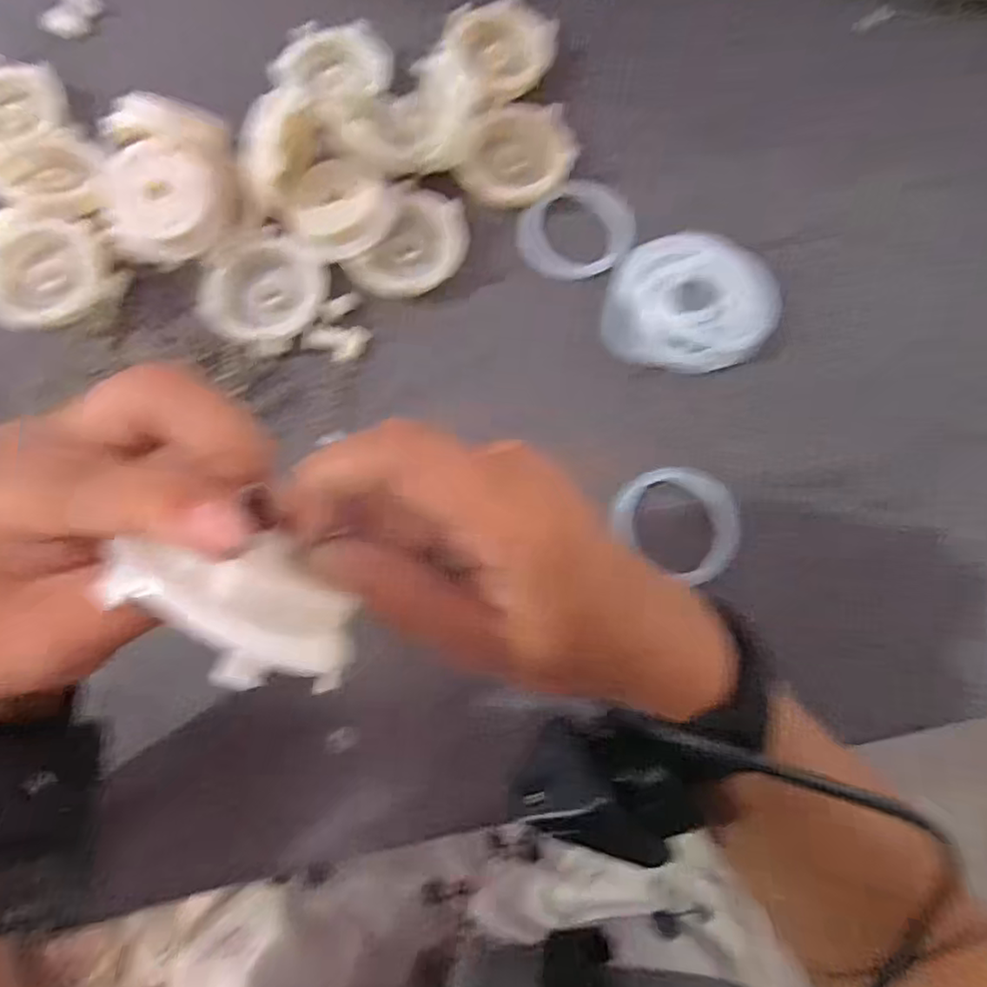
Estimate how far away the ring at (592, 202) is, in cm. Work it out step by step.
Opposite edges: (515, 232), (636, 231)
True size ≈ 6.6 cm
Size in the image = √((636 - 515)² + (232 - 231)²) = 121 px
Focal length ≈ 630 px
Depth = focal length · true size / size in the image = 630 · 6.6 / 121 = 34.4 cm
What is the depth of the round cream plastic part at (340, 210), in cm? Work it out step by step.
Opposite edges: (296, 180), (386, 235)
True size ≈ 5.4 cm
Size in the image = √((386 - 296)² + (235 - 180)²) = 105 px
Depth = focal length · true size / size in the image = 630 · 5.4 / 105 = 32.4 cm
